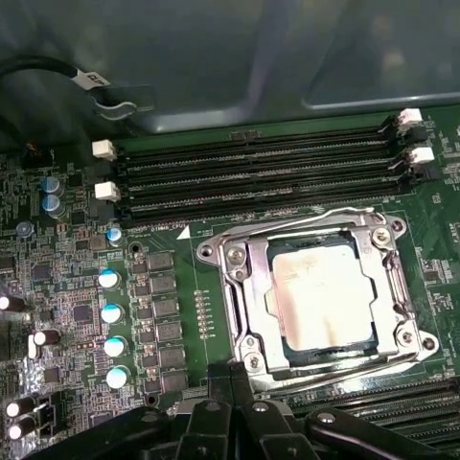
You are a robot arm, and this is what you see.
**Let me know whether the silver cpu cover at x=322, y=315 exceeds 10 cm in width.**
No

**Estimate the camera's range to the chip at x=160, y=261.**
Close to 16.8 cm.

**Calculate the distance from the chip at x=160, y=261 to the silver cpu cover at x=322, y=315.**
About 7.4 cm.

